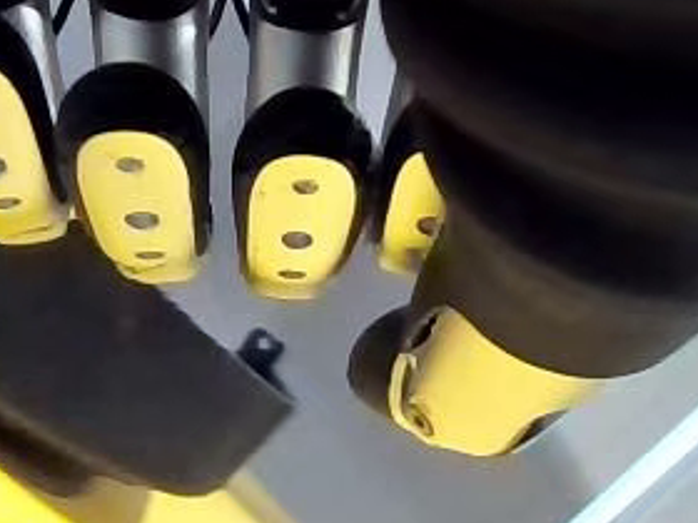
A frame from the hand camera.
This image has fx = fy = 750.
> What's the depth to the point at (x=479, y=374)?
10 cm
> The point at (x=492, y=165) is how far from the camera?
7 cm
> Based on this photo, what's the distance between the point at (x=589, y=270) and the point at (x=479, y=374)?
3 cm
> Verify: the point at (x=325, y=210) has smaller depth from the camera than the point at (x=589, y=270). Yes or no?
No
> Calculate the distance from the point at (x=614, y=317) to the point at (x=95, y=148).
6 cm
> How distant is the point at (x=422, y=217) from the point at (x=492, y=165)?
3 cm
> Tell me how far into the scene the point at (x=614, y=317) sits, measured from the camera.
8 cm
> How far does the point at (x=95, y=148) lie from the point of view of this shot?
9 cm
